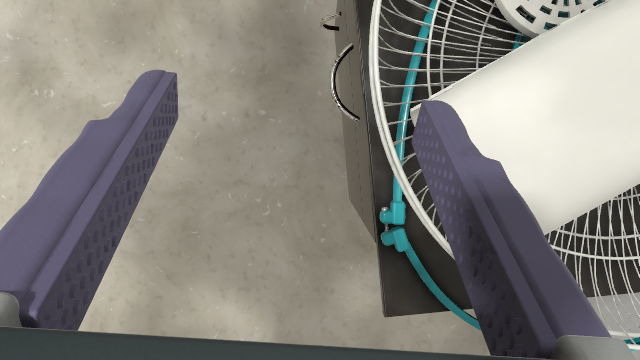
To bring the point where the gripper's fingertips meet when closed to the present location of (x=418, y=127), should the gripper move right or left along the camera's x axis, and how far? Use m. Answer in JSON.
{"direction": "right", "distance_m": 0.040}

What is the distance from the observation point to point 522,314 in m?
0.089

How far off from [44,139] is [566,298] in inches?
51.94

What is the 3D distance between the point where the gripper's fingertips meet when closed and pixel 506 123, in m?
0.169

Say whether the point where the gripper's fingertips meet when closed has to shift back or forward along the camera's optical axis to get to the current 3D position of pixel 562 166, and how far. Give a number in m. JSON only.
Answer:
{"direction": "forward", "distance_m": 0.124}

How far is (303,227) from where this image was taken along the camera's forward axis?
1202 millimetres

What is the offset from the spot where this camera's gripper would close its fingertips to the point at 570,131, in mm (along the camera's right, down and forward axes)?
(155, -4, 122)

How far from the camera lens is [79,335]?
60 millimetres

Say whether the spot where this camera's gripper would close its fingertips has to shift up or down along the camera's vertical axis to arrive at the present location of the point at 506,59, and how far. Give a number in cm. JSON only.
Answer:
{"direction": "up", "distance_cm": 5.1}

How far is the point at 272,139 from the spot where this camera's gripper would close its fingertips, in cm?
103.3

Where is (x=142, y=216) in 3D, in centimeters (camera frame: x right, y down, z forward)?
(-43.7, 9.0, 120.2)

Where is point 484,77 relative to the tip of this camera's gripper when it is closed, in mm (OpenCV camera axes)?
(108, -39, 133)

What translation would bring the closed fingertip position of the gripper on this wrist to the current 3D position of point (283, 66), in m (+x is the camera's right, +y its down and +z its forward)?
(-0.081, -0.250, 1.014)

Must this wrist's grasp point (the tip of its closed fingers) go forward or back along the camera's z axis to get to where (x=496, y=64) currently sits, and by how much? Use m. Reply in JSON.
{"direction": "forward", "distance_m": 0.140}

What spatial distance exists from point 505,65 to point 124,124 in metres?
0.246

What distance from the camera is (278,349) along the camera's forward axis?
62 millimetres

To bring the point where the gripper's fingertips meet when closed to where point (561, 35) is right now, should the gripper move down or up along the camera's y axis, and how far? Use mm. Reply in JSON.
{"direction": "up", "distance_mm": 64}

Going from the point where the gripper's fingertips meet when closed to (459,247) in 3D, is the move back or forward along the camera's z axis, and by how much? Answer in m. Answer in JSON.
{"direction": "back", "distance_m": 0.045}

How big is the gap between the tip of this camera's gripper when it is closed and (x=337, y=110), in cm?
103.1

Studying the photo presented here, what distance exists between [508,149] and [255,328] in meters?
1.041
